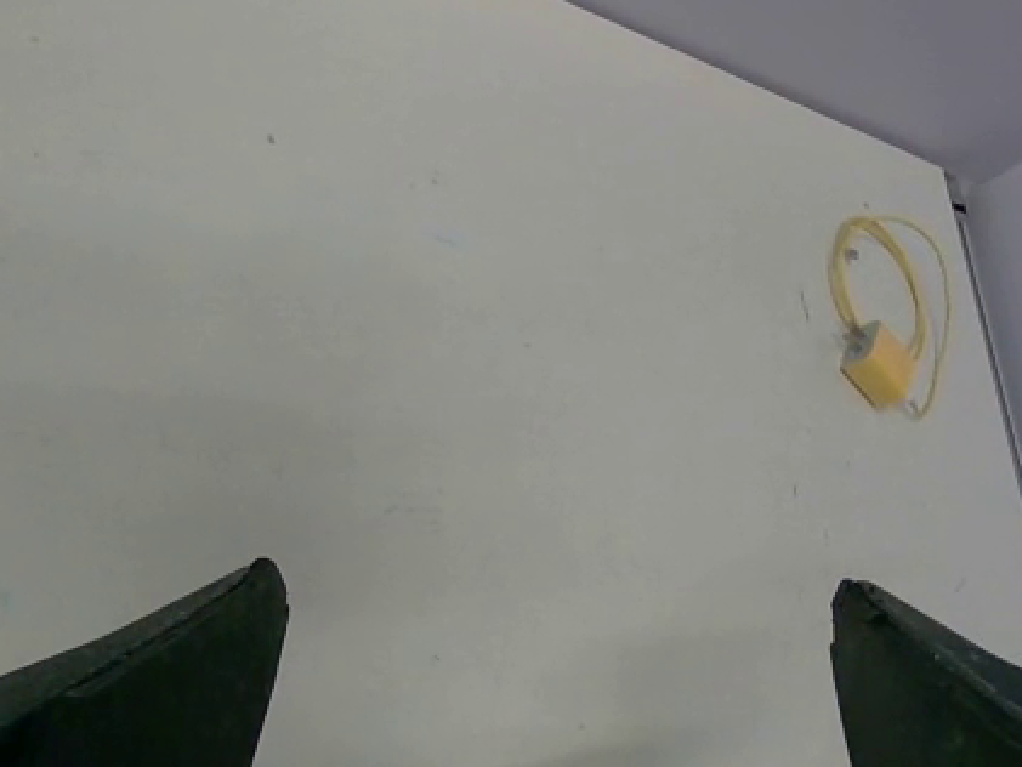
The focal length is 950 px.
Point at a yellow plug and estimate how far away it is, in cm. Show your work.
Location: (879, 367)
Opposite edges: (850, 336), (906, 393)
Apparent span = √((906 − 850)² + (393 − 336)²) = 80 px
Real span ≈ 5.5 cm
Depth = focal length × real span / apparent span = 950 × 5.5 / 80 = 65.3 cm
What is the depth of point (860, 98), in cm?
70.9
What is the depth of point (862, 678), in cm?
13.2
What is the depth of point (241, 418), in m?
0.376
